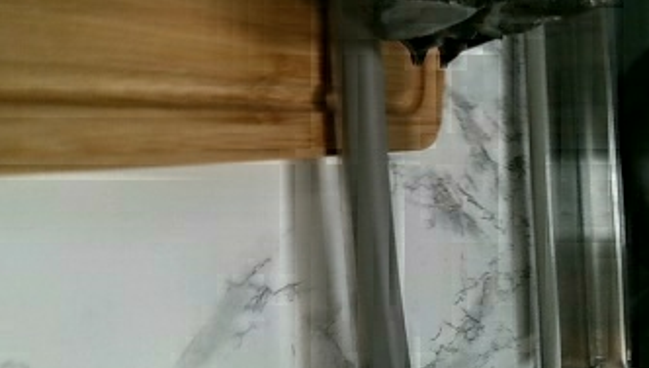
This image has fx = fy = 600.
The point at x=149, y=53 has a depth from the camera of 147 mm.
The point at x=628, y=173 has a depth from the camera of 323 mm.
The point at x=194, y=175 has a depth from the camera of 179 mm.
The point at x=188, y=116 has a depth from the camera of 155 mm.
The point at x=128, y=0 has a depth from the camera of 143 mm.
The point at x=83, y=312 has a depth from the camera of 154 mm.
